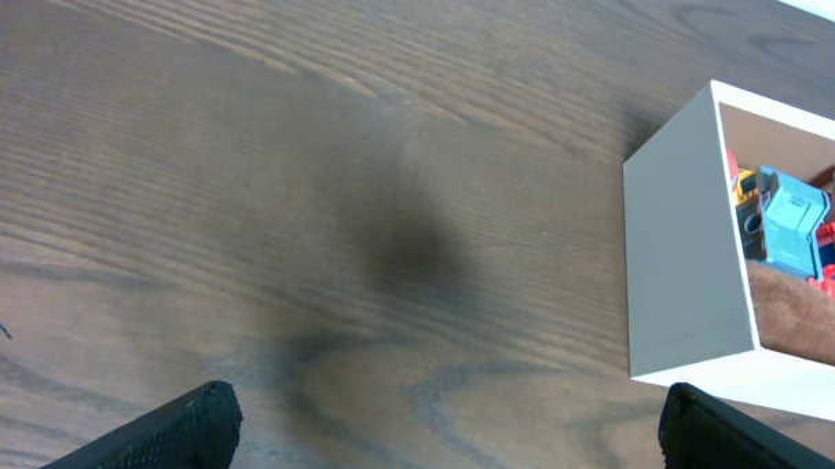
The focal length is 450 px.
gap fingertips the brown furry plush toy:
28.0 cm
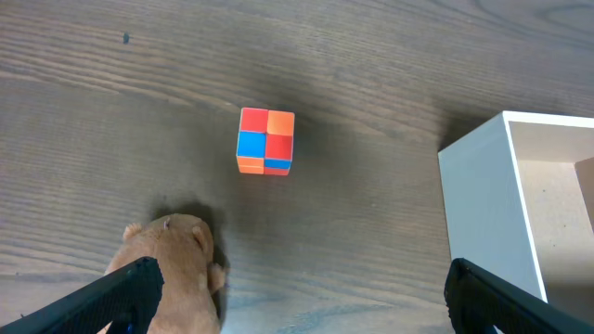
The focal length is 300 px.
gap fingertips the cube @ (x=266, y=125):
19.8 cm
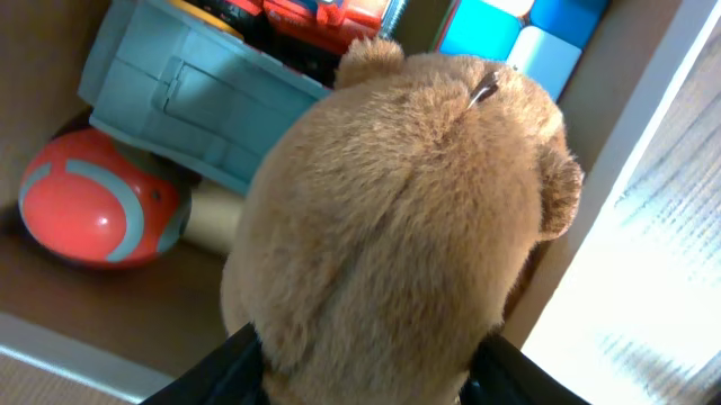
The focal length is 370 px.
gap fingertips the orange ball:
10.3 cm
